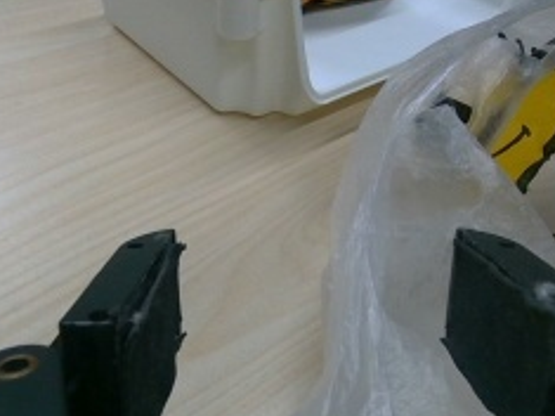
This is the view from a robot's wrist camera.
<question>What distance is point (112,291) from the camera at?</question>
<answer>About 3.0 in from the camera.</answer>
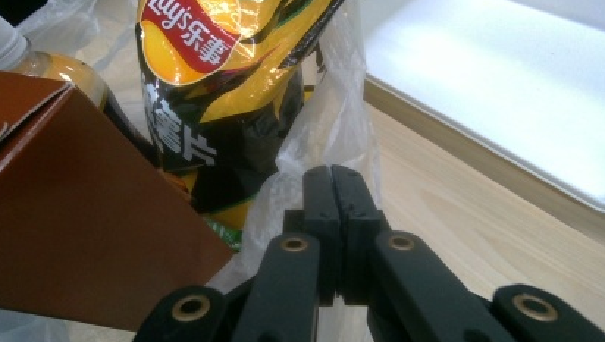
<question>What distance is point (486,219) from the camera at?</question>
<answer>About 8.9 in from the camera.</answer>
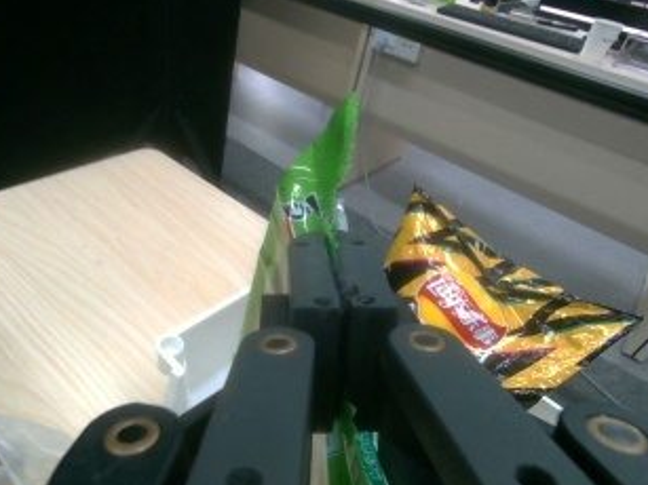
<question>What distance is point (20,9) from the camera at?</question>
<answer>About 43.5 in from the camera.</answer>
